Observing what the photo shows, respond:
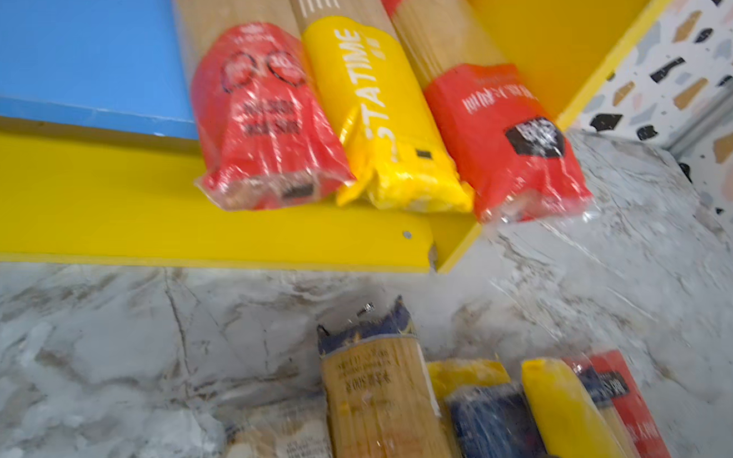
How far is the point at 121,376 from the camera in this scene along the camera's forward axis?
0.25m

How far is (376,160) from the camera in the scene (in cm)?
18.8

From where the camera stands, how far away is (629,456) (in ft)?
0.91

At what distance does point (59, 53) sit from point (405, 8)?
23.6 cm

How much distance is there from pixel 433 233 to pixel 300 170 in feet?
0.82

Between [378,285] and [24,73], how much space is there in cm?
28.1

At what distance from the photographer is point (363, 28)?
25.5 centimetres

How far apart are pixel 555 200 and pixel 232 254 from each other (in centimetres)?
25.1

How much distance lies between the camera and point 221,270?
0.32 metres

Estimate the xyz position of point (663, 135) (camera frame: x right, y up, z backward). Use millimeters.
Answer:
(550, 157, -740)

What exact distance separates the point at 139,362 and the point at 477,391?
9.76 inches

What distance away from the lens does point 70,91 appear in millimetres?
195

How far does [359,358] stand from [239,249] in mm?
146

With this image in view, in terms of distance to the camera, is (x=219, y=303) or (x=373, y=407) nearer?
(x=373, y=407)

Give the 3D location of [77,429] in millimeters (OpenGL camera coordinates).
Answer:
(-190, -123, -225)

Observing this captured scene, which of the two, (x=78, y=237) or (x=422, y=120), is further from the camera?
(x=78, y=237)

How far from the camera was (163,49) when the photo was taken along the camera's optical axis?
235 millimetres

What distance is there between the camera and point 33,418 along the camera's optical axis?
22.2 centimetres

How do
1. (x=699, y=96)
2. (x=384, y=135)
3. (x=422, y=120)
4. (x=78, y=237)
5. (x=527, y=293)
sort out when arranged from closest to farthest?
(x=384, y=135) → (x=422, y=120) → (x=78, y=237) → (x=527, y=293) → (x=699, y=96)

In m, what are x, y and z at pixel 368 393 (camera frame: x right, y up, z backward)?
(0.001, -0.103, -0.240)

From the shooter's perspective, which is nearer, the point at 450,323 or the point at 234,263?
the point at 234,263

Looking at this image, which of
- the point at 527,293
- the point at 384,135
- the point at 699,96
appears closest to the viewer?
the point at 384,135

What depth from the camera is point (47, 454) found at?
213 mm
